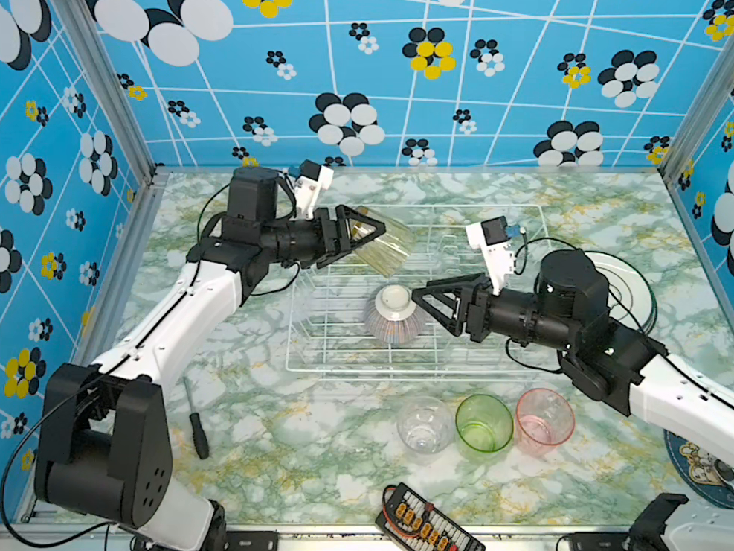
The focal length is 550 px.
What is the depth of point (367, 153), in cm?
123.7
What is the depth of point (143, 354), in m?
0.48
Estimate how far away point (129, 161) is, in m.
1.21
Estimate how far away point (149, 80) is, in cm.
108.8
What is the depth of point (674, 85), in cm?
108.9
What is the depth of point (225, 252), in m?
0.63
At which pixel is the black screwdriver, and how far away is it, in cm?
(197, 431), 85.6 cm
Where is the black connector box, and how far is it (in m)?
(444, 549), 0.746 m
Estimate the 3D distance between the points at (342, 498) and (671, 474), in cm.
49.4
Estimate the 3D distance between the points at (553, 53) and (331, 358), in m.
0.70
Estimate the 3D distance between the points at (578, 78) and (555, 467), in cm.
72.1
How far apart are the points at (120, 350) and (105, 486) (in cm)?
10.9
